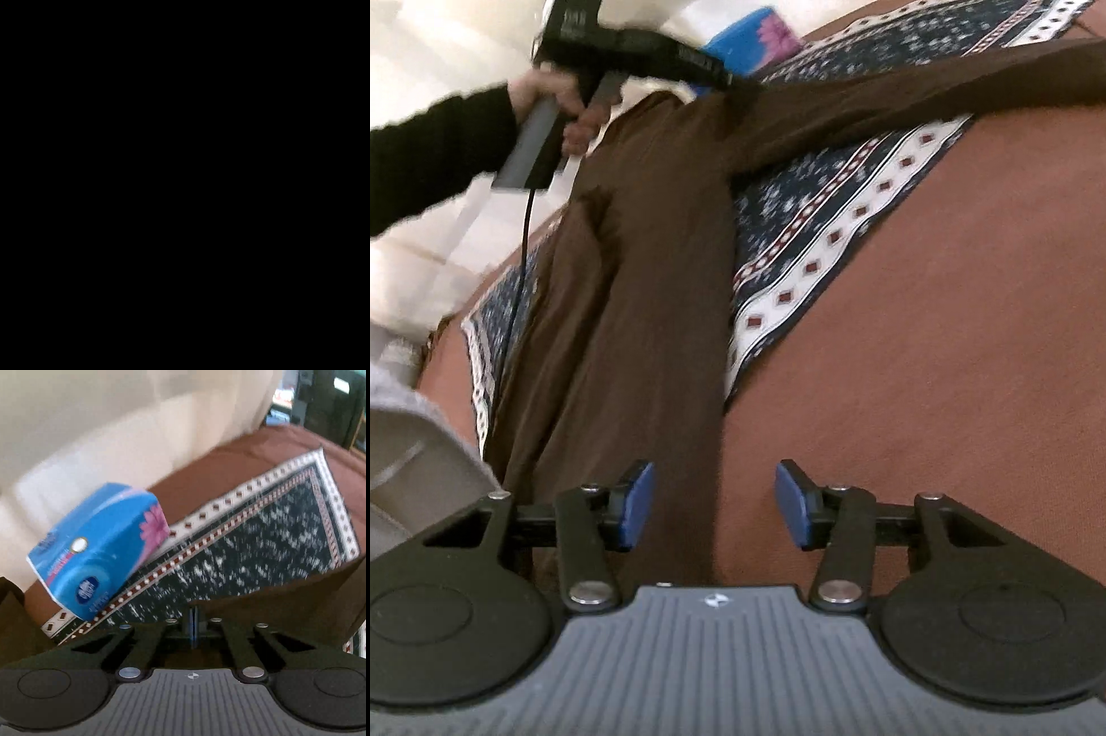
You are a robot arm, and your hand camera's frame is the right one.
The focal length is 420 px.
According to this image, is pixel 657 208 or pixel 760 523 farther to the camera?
pixel 657 208

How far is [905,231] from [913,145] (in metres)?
0.057

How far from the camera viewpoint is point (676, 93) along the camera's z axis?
0.464 meters

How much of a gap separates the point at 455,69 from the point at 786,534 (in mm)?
751

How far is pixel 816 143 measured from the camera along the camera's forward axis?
0.693ft

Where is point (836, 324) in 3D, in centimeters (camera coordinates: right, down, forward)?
(3.6, -1.6, 15.0)

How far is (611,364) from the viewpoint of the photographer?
23.8 cm

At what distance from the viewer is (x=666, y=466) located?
17.5cm

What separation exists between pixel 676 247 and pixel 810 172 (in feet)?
0.308

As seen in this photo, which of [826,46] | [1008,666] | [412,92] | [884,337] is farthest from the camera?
[412,92]

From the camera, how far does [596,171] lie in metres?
0.468

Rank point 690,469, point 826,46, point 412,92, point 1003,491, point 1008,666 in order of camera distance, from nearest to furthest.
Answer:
point 1008,666, point 1003,491, point 690,469, point 826,46, point 412,92

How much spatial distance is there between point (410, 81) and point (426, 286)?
0.756 metres

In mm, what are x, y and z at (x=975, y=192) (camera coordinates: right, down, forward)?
(91, -66, 131)

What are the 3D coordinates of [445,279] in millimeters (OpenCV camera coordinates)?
(-832, -260, 979)

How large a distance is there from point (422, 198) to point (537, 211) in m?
0.594

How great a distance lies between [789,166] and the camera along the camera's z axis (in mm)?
223

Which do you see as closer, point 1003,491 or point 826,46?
point 1003,491

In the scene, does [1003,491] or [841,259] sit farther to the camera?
[841,259]

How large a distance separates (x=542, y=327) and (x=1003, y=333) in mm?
331

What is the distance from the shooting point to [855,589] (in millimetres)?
56

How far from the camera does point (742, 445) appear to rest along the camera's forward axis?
6.08 inches

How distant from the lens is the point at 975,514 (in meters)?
0.076
